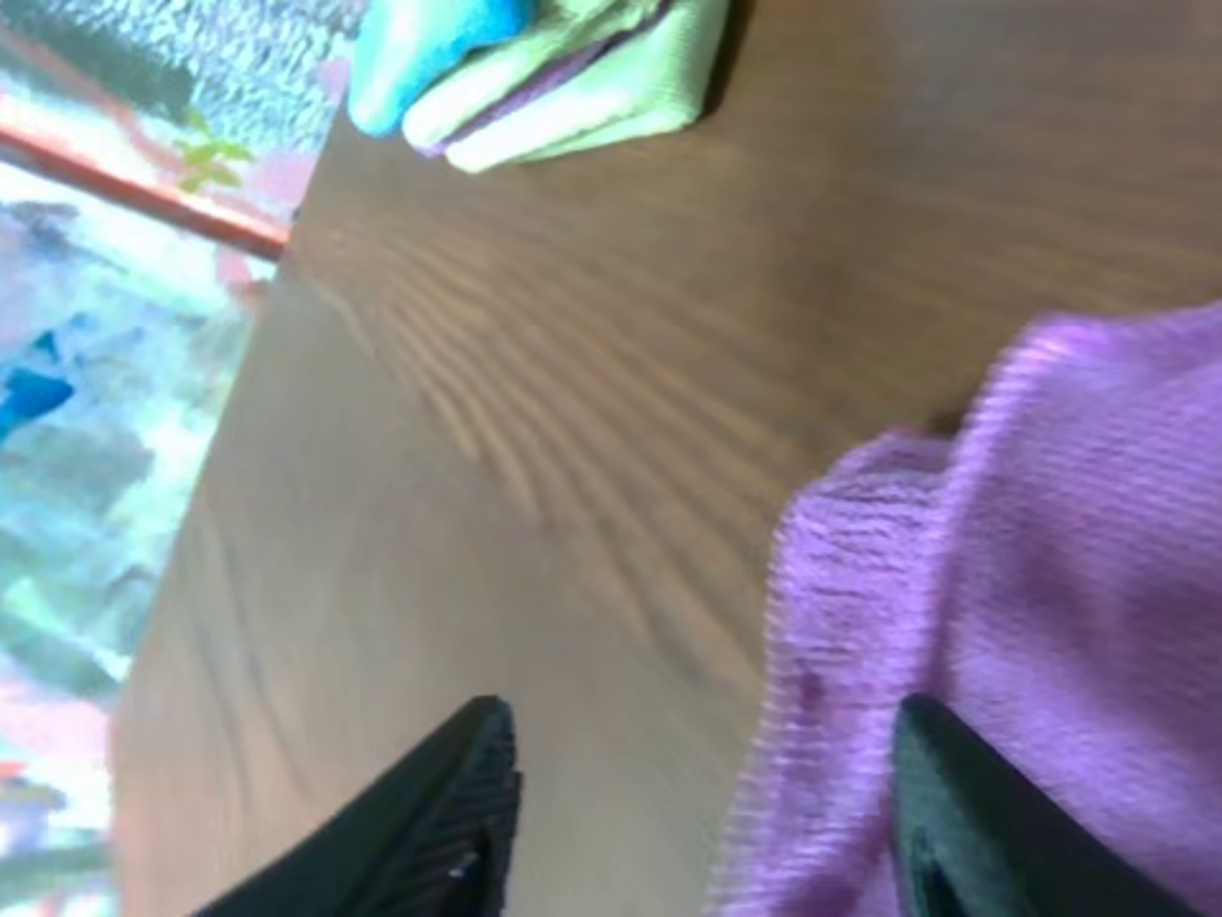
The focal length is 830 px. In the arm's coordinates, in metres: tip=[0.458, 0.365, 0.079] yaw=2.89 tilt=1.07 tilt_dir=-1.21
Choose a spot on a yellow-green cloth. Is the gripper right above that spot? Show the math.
Yellow-green cloth: at (635, 98)
Where the gripper would land: (1032, 766)
Error right in the image ≈ -0.098 m
Error up in the image ≈ 0.211 m
Image right, in the arm's axes = (cos(yaw), sin(yaw)) = (cos(2.89), sin(2.89)) = (-0.969, 0.249)
Image up, in the arm's axes = (-sin(yaw), cos(yaw)) = (-0.249, -0.969)
Move = error right × image right + error up × image up = -0.098 × (-0.969, 0.249) + 0.211 × (-0.249, -0.969) = (0.042, -0.229) m
New position = tip + move = (0.458, 0.365) + (0.042, -0.229) = (0.500, 0.136) m
Length of the move = √(0.042² + (-0.229)²) = 0.233 m
Lined up (within 0.02 m)? 0.233 ≥ 0.02, so no
